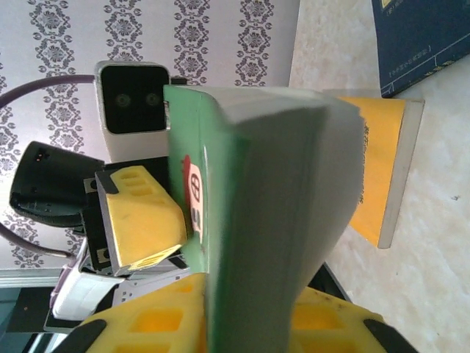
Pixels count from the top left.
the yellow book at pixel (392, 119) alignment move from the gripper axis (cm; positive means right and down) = 14.2, -0.9
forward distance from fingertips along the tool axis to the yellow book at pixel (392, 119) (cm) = 18.7
